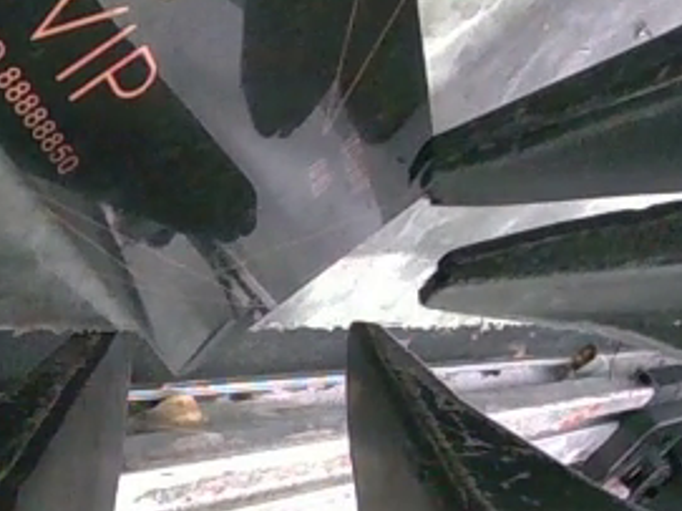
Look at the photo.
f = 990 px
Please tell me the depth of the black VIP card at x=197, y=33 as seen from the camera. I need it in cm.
approx. 10.8 centimetres
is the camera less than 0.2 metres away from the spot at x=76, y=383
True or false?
true
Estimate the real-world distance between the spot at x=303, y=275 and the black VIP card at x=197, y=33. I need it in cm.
approx. 6.1 centimetres
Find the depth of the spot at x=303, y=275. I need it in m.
approx. 0.161 metres
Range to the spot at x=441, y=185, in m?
approx. 0.141 metres
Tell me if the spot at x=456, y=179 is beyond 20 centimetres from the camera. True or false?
false
